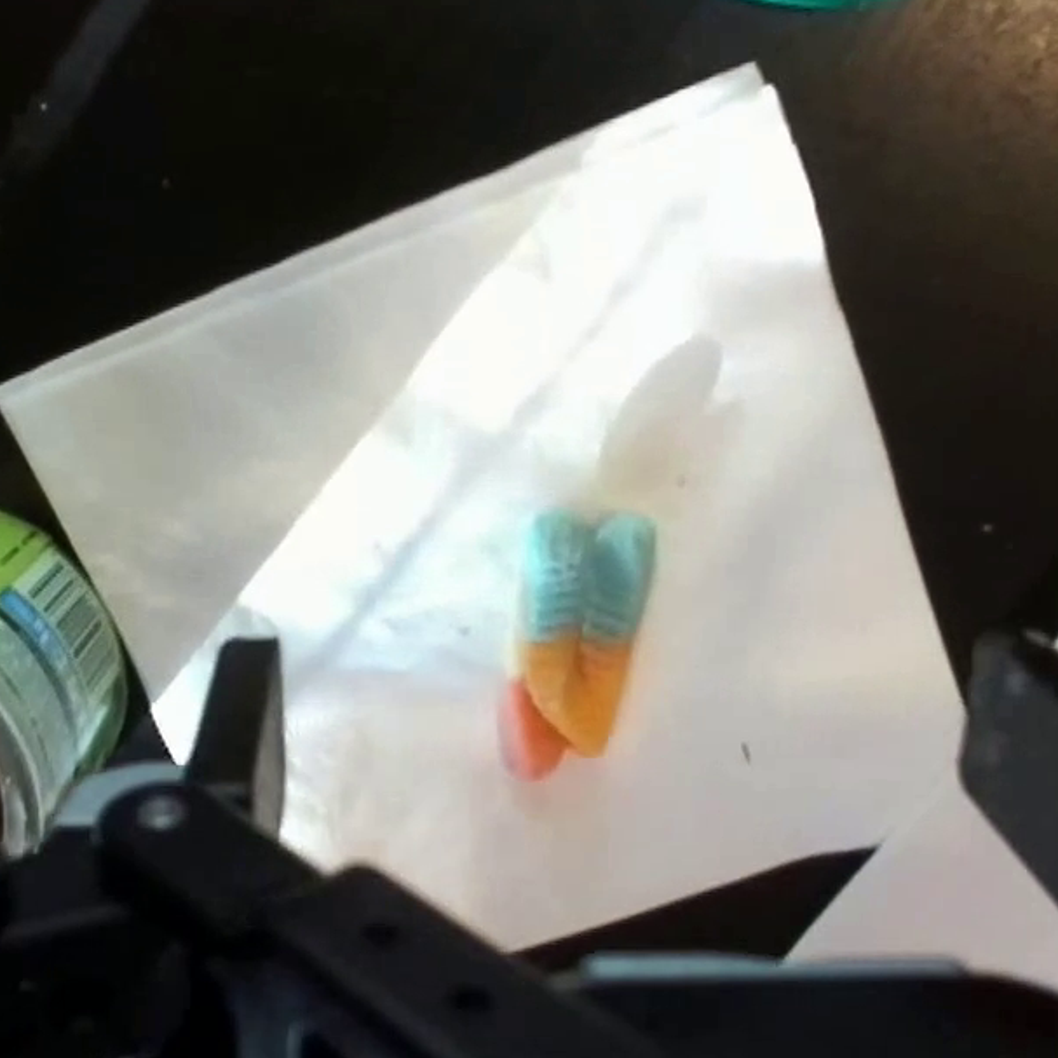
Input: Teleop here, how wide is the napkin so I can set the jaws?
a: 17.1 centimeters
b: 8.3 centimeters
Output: a
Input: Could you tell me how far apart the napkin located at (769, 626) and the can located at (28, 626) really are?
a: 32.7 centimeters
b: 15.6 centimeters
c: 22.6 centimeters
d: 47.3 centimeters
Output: b
